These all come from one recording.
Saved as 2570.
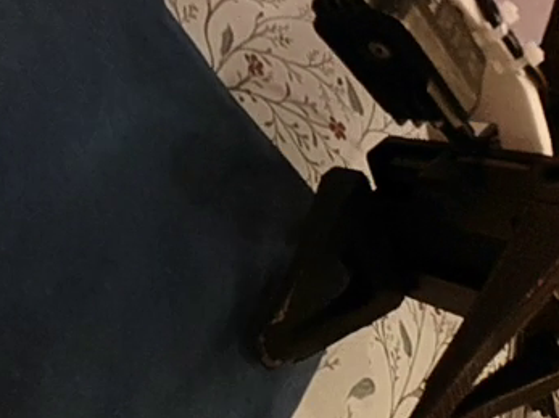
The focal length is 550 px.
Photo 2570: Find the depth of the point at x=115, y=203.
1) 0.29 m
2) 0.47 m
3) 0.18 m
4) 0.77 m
3
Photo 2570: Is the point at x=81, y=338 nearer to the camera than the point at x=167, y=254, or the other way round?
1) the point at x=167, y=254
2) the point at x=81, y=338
2
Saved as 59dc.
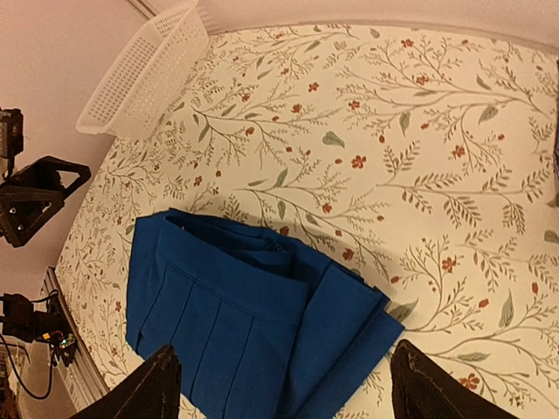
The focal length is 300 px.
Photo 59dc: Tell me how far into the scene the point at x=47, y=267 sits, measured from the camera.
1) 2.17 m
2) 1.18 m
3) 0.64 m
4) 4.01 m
3
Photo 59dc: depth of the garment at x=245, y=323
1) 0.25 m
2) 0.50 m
1
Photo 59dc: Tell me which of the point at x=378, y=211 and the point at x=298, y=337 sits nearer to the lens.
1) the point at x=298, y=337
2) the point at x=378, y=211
1
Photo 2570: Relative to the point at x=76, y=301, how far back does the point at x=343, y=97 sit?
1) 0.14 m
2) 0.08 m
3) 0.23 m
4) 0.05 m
3
